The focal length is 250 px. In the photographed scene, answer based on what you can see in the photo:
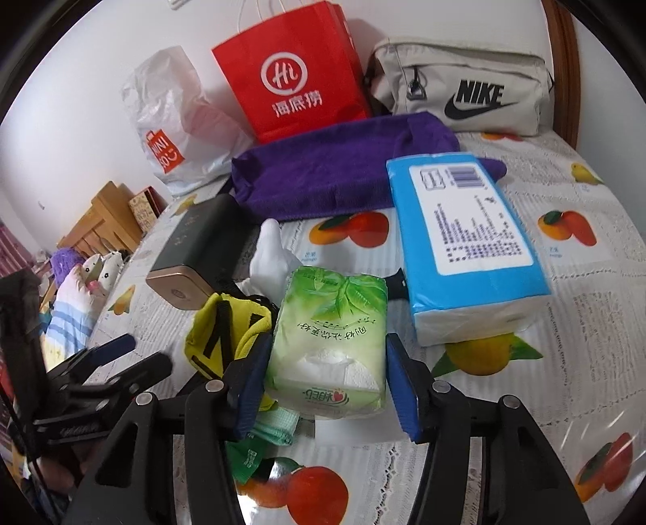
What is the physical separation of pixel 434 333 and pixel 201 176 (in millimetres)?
513

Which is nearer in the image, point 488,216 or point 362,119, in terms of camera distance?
point 488,216

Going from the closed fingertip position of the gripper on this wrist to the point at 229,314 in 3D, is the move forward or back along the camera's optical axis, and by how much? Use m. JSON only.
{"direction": "forward", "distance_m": 0.050}

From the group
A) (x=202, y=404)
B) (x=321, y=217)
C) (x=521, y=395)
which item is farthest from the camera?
(x=321, y=217)

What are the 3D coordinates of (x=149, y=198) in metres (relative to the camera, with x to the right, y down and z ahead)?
(-0.655, -0.281, 0.705)

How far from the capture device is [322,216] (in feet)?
0.900

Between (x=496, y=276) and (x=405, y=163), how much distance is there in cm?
13.3

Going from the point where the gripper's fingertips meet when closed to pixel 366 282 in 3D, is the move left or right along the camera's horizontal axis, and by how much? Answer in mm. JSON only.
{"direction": "right", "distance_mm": 20}

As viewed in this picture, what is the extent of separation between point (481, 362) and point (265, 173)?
0.413 meters

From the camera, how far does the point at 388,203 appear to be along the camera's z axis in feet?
0.820

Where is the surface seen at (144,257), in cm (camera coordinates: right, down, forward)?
(-35.6, -3.4, 38.5)

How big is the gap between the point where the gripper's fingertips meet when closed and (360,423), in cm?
6.4

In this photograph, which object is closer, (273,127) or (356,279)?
(356,279)

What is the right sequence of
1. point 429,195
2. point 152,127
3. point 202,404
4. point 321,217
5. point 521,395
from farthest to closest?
point 152,127 → point 321,217 → point 429,195 → point 521,395 → point 202,404

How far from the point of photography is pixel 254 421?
0.254 ft

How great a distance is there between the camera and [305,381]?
94 mm

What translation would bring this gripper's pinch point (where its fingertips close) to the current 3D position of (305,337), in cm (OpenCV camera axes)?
(-1.2, -0.8, -1.9)

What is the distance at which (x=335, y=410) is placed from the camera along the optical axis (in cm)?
9.7

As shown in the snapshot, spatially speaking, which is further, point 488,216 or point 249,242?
point 249,242

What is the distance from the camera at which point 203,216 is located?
0.245 metres

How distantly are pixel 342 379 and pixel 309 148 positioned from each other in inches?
15.85

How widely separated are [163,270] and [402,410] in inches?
9.49

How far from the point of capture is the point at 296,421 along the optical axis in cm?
13.3

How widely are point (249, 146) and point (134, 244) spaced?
73.7 centimetres

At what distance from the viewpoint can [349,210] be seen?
0.263 metres

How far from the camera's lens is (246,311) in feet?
0.553

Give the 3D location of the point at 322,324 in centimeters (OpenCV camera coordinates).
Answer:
(-0.3, 2.3, 11.6)
